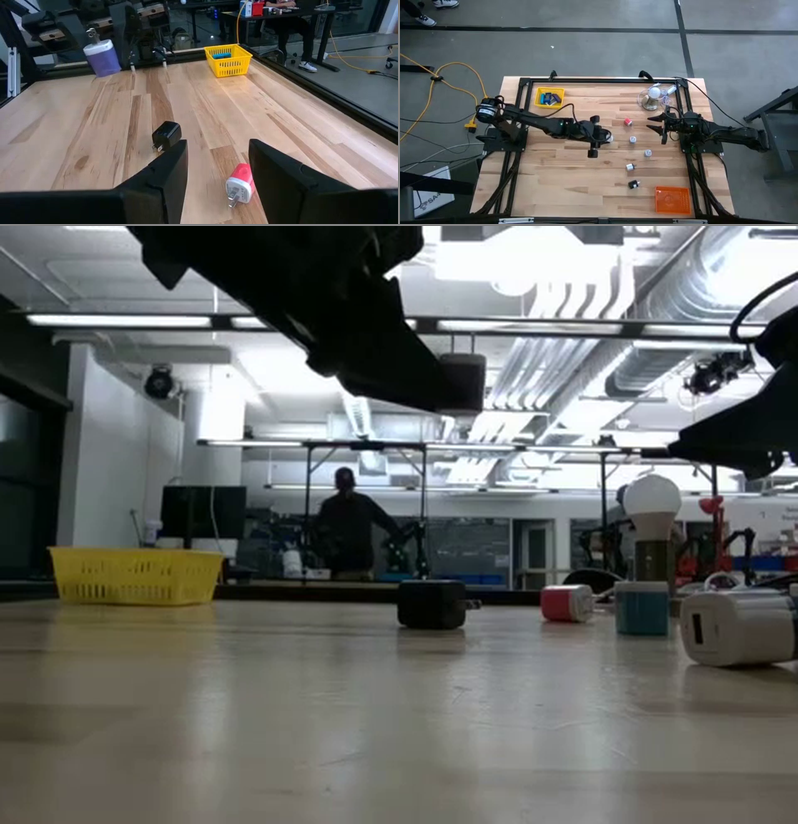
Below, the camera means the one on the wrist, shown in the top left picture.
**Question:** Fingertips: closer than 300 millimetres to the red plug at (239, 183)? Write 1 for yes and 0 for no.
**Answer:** 1

